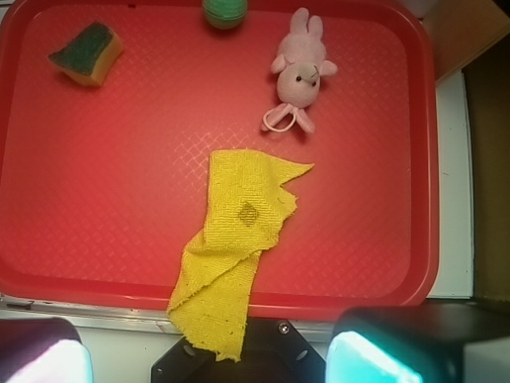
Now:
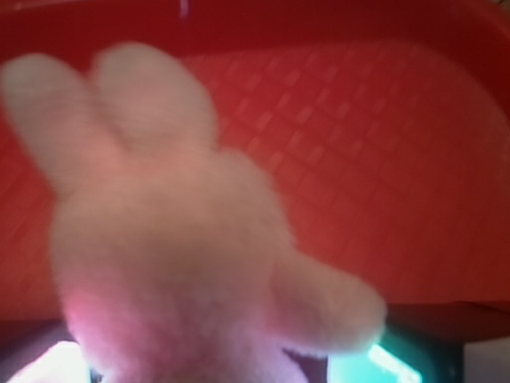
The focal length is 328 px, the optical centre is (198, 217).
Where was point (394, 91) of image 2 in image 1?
[367, 34]
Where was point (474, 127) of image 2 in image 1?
[392, 50]
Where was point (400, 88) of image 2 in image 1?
[369, 33]
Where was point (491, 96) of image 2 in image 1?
[402, 42]
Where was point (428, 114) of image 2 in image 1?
[376, 42]
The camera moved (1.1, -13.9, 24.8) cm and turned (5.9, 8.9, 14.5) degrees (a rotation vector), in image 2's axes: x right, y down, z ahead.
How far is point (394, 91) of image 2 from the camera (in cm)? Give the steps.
Same point in image 1: (367, 34)
Lens distortion: too large to triangulate
Depth: about 9.3 cm
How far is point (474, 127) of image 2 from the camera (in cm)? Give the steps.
Same point in image 1: (392, 50)
Lens distortion: too large to triangulate
Depth: about 9.3 cm
